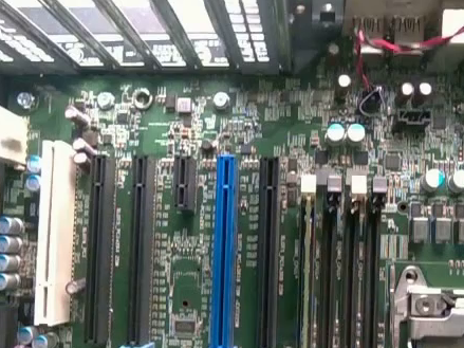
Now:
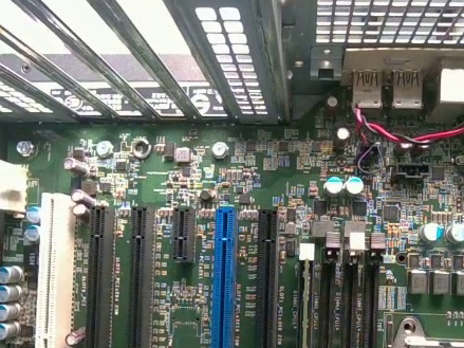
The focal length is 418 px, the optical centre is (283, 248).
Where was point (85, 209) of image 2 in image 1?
[85, 158]
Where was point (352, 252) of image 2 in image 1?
[354, 197]
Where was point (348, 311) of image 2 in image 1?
[349, 260]
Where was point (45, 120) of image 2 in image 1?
[47, 71]
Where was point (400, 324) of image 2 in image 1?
[401, 273]
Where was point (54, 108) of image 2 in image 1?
[55, 56]
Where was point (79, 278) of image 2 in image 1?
[80, 230]
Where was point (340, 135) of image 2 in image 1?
[342, 83]
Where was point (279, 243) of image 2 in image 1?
[280, 193]
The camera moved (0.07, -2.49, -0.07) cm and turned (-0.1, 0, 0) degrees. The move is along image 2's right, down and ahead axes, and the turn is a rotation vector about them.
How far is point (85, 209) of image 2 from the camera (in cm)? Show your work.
Same point in image 1: (85, 158)
Lens distortion: small
With the camera's turn undone = (85, 158) rotated by (0.1, 0, 0) degrees = (85, 157)
Parallax in y = 157 − 209 = -52 px
Pixels from centre = 157 − 248 = -91 px
Depth = (focal length × move down − pixels from centre × move ahead) ÷ parallax = (418 × (-2.49) − (-91) × (-0.07)) ÷ (-52) = (-1040.82 − 6.37) ÷ (-52) = -1047.19 ÷ (-52) = 20.1 cm
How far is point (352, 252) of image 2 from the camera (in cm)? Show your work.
Same point in image 1: (354, 197)
Lens distortion: small
With the camera's turn undone = (354, 197) rotated by (0.1, 0, 0) degrees = (354, 196)
Parallax in y = 196 − 252 = -56 px
Pixels from centre = 196 − 248 = -52 px
Depth = (focal length × move down − pixels from centre × move ahead) ÷ parallax = (418 × (-2.49) − (-52) × (-0.07)) ÷ (-56) = (-1040.82 − 3.64) ÷ (-56) = -1044.46 ÷ (-56) = 18.7 cm
